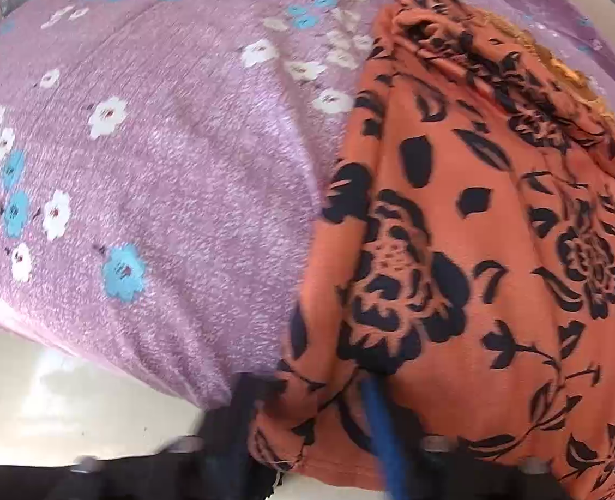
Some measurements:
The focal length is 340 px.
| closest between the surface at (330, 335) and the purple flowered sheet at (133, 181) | surface at (330, 335) |
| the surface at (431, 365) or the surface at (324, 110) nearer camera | surface at (431, 365) |
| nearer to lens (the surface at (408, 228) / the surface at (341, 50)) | surface at (408, 228) |
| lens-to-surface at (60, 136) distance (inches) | 5 |
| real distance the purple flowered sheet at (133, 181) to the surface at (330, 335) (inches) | 4 |
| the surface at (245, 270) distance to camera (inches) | 4 |
